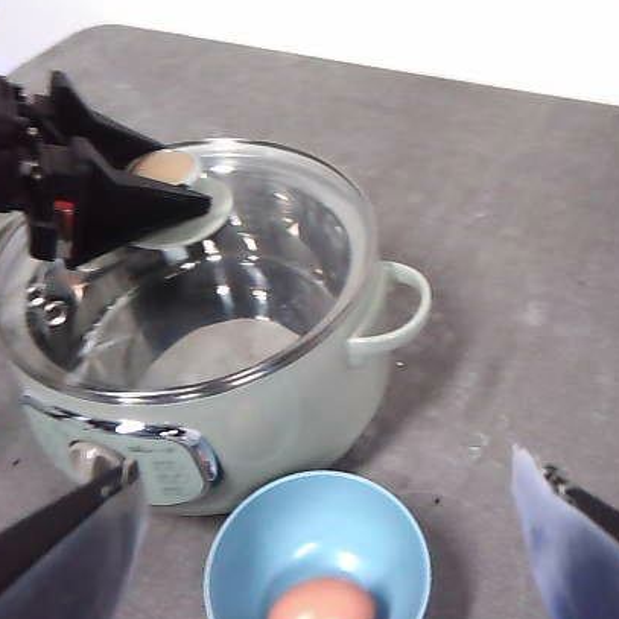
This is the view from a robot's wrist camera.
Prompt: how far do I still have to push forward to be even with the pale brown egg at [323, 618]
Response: 0.172 m or so.

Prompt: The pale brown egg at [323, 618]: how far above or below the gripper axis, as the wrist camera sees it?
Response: Moving 0.194 m down aligns it.

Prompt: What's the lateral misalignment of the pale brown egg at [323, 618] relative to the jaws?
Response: That's 0.006 m left.

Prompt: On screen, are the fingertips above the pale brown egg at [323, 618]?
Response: Yes.

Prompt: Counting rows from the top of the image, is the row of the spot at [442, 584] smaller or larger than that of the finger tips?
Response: The row number is larger for the spot at [442, 584].

